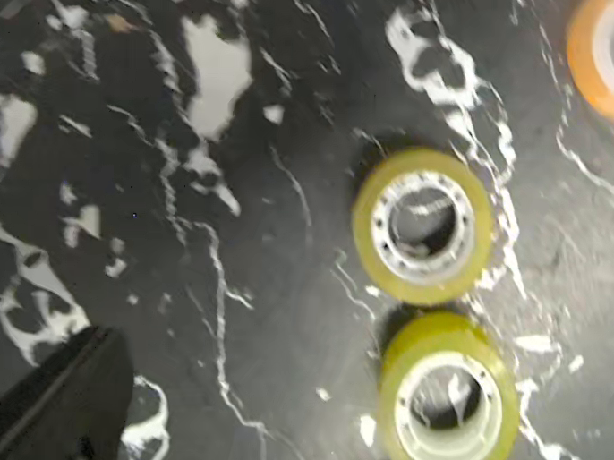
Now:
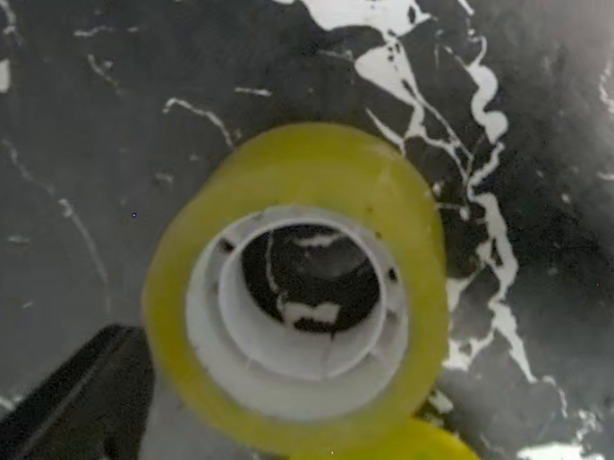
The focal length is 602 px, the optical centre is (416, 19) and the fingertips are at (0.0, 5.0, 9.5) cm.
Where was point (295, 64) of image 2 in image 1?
[418, 118]
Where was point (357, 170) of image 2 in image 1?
[452, 163]
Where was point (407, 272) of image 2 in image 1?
[473, 217]
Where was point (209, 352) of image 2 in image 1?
[381, 251]
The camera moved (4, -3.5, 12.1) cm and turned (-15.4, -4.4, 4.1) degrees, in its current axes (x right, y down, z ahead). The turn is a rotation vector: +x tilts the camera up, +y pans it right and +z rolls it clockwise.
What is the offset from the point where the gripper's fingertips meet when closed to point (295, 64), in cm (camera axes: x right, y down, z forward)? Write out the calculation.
In image 1: (418, 118)
Lens distortion: small
With the camera's turn undone = (418, 118) rotated by (15.4, 4.4, -4.1) degrees = (466, -47)
Disparity in x = 466 − 295 = 171 px
Pixels from centre = 466 − 416 = 50 px
Depth = (focal length × move right − pixels from centre × move ahead) / disparity = (602 × 4 − 50 × 12.1) / 171 = (2408 − 605) / 171 = 1803 / 171 = 10.5 cm
Right of the camera = (x − centre x) × depth / focal length = (295 − 416) × 10.5 / 602 = -2.1 cm
Down from the camera = (y − centre y) × depth / focal length = (64 − 19) × 10.5 / 602 = 0.8 cm
Offset = (right, down, depth) − fingertips = (-2.1, 0.8, 10.5) − (0.0, 5.0, 9.5) = (-2.1, -4.2, 1.0) cm
Between the fingers? no
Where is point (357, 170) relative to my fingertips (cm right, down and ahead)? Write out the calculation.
In image 1: (452, 163)
Lens distortion: small, but non-square pixels can throw off triangulation
Estimated depth ≈ 9.6 cm
Right of the camera = (x − centre x) × depth / focal length = (357 − 416) × 9.6 / 602 = -0.9 cm
Down from the camera = (y − centre y) × depth / focal length = (170 − 19) × 9.6 / 602 = 2.4 cm
Offset = (right, down, depth) − fingertips = (-0.9, 2.4, 9.6) − (0.0, 5.0, 9.5) = (-0.9, -2.6, 0.1) cm
Between the fingers? no
